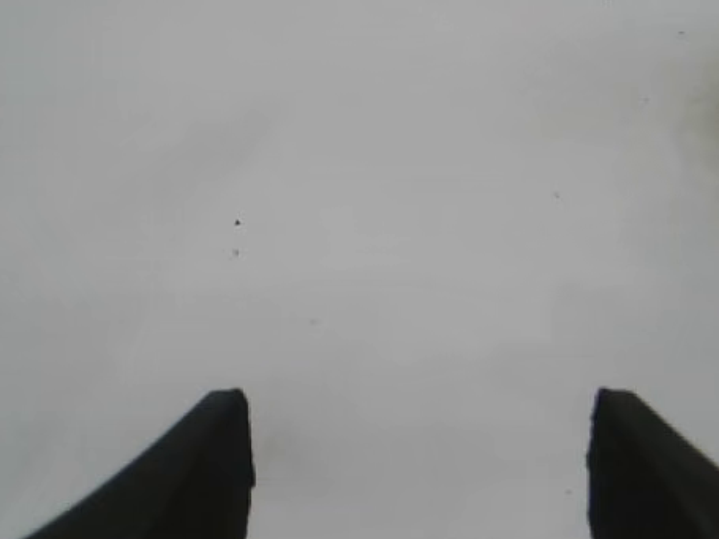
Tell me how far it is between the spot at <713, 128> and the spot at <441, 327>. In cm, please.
approx 20.5 cm
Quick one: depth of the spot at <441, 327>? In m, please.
0.390 m, roughly.
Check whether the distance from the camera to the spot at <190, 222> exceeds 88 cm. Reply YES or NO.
NO
